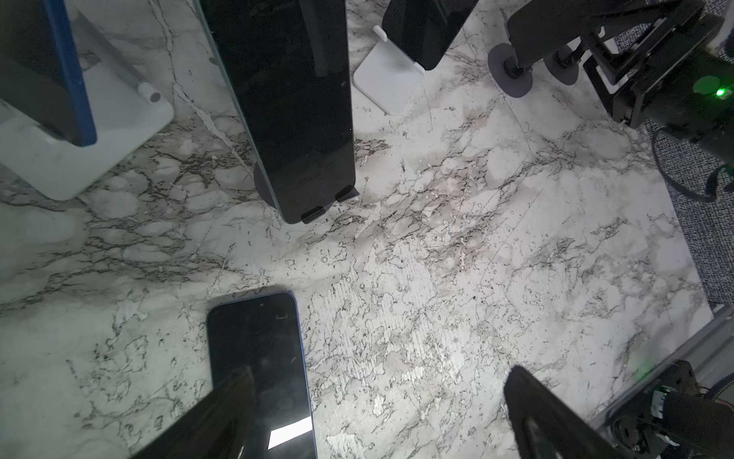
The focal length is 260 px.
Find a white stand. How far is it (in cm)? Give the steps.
Location: (385, 83)
Edge pixels: (366, 56), (414, 96)
Span in pixels = √((414 − 366)² + (96 − 56)²) = 62 px
Actual span ≈ 7.2 cm
Distance = focal length × actual span / span in pixels = 260 × 7.2 / 62 = 30.2 cm
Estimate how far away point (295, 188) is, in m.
0.189
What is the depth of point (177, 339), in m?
0.208
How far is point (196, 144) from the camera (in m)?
0.236
